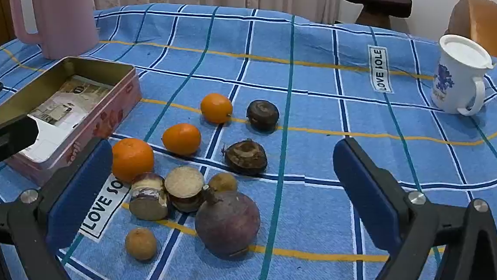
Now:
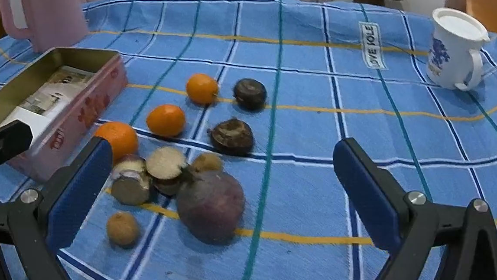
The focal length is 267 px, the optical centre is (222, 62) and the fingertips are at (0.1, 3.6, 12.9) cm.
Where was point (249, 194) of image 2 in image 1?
[263, 213]
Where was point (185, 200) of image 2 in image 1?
[205, 219]
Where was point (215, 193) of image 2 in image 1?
[235, 214]
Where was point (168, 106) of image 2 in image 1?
[184, 124]
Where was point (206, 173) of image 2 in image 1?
[225, 194]
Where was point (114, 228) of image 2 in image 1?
[133, 243]
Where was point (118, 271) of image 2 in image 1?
out of view
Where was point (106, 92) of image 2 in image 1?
[121, 106]
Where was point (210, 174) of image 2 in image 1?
[229, 195]
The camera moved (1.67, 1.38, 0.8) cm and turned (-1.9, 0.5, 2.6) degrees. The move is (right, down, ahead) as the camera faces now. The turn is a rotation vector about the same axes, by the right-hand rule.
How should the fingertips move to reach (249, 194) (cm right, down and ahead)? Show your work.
Same point in image 1: (263, 213)
Lens distortion: too large to triangulate
Estimated depth ≈ 20.1 cm
Right of the camera ≈ 2.3 cm
Down from the camera ≈ 11.0 cm
Offset = (right, down, depth) − fingertips = (2.3, 11.0, 20.1) − (0.1, 3.6, 12.9) = (2.2, 7.4, 7.2) cm
Would the fingertips close on that exact spot? no
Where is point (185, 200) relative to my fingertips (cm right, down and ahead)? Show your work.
Same point in image 1: (205, 219)
Lens distortion: too large to triangulate
Estimated depth ≈ 16.1 cm
Right of the camera ≈ -2.5 cm
Down from the camera ≈ 9.3 cm
Offset = (right, down, depth) − fingertips = (-2.5, 9.3, 16.1) − (0.1, 3.6, 12.9) = (-2.6, 5.7, 3.2) cm
Would the fingertips close on that exact spot? no
